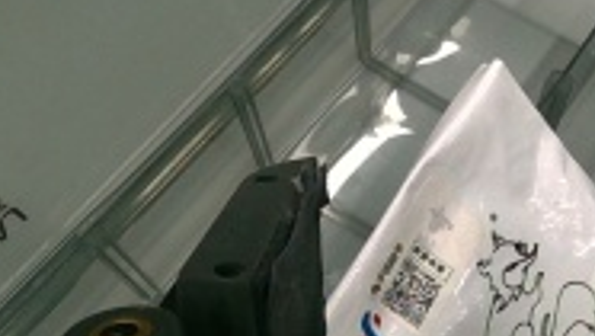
farther item, the point at column 388, row 171 vs the leaning white packet at column 487, row 296:
The point at column 388, row 171
straight-line distance the point at column 388, row 171 to the point at column 574, row 116:
0.061 m
lens-to-point at column 487, row 315 distance:
0.147 m
depth reading for the point at column 7, row 113:
0.226 m
